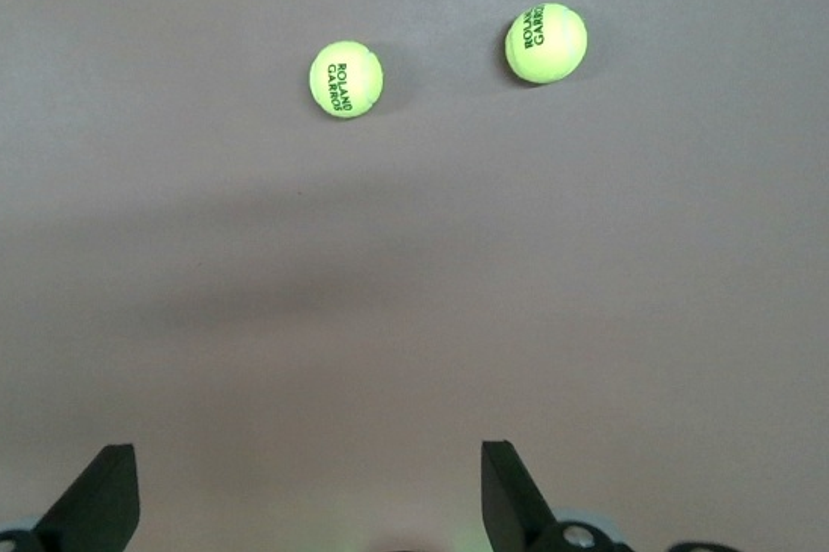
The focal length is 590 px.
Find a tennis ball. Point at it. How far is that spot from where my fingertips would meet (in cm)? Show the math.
Where the fingertips would meet: pixel (309, 452), depth: about 16.4 cm
Tennis ball: pixel (548, 34), depth: about 49.1 cm
Forward = object depth - fingertip depth = 49.1 - 16.4 = 32.7 cm
Right of the fingertips: about 17.9 cm
Down from the fingertips: about -23.3 cm
Straight-line distance = sqrt(forward^2 + right^2 + down^2) = sqrt(32.7^2 + 17.9^2 + (-23.3)^2) = 44.0 cm
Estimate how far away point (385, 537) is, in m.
0.702
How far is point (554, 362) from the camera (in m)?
0.628
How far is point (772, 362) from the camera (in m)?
0.605
